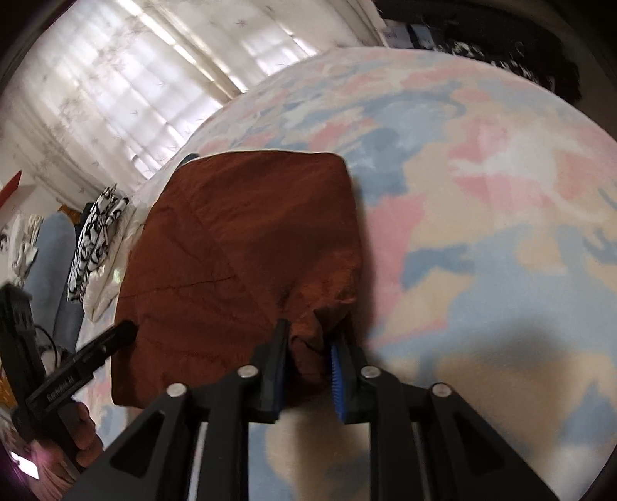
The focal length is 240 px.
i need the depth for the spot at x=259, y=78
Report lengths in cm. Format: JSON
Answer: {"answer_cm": 96.2}
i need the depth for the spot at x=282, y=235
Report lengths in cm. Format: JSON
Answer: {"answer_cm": 14.7}
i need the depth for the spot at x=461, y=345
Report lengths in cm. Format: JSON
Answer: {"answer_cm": 9.2}
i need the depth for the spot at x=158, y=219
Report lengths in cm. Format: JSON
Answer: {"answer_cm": 20.6}
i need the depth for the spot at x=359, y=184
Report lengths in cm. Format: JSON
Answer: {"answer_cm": 19.5}
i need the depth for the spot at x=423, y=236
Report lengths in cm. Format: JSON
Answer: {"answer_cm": 13.6}
